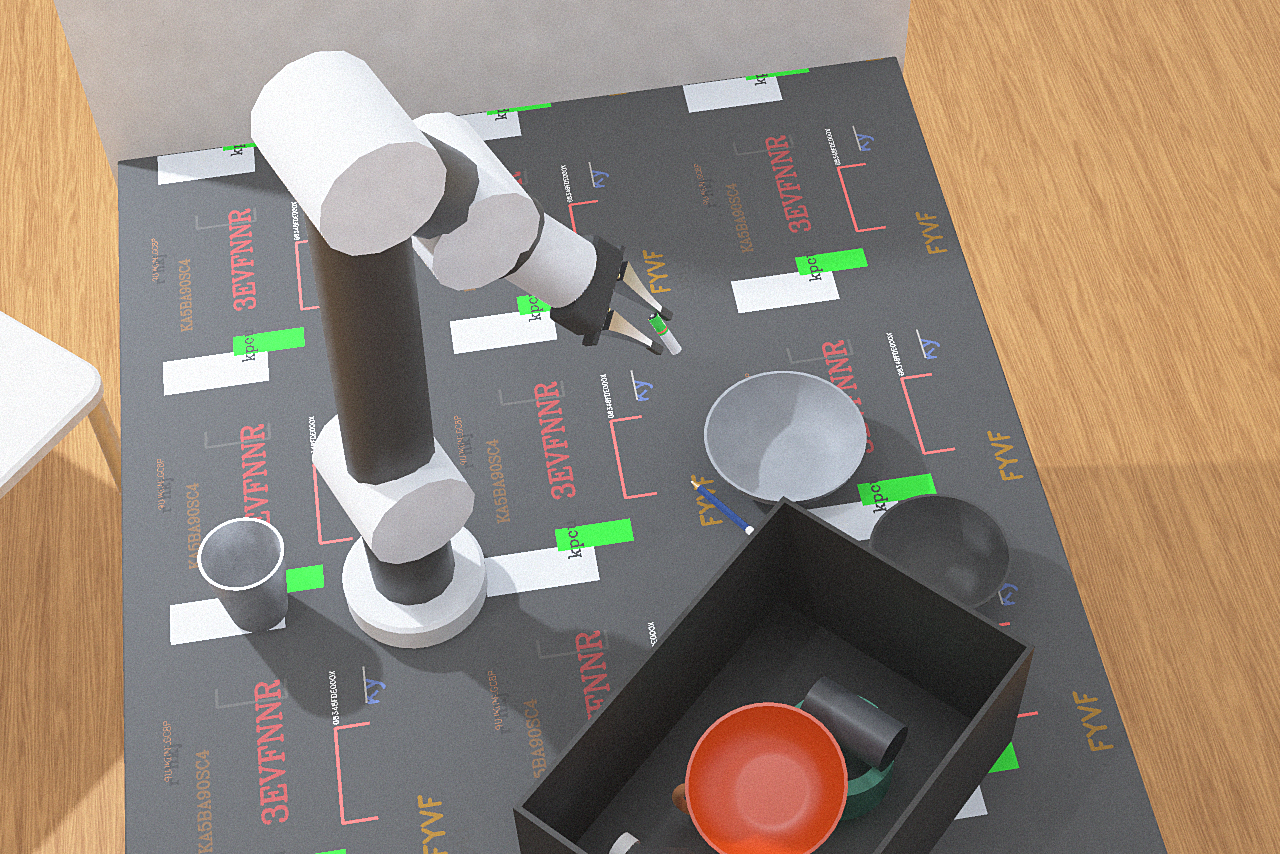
depth of the bowl @ (x=947, y=545)
[A] 1.98 meters
[B] 2.82 meters
A
the depth at point (x=1008, y=710)?
[A] 1.77 meters
[B] 1.24 meters
A
Depth reading at the cylinder @ (x=856, y=723)?
[A] 0.56 meters
[B] 1.00 meters
[C] 1.77 meters
C
How distant is the cylinder @ (x=856, y=723) from the bowl @ (x=947, y=545)?
[A] 0.49 meters
[B] 0.16 meters
[C] 0.28 meters
[D] 0.09 meters
C
does the camera sit more than 2 meters from point (x=411, y=265)
[A] Yes
[B] No
B
Need depth of point (x=434, y=429) from the camera.
[A] 2.09 meters
[B] 1.09 meters
A
I want to know how far point (x=1035, y=12) is from the camera.
[A] 11.63 meters
[B] 2.09 meters
[C] 6.57 meters
[D] 3.71 meters
D
Estimate depth: point (x=850, y=728).
[A] 0.85 meters
[B] 0.40 meters
[C] 1.77 meters
[D] 3.71 meters
C
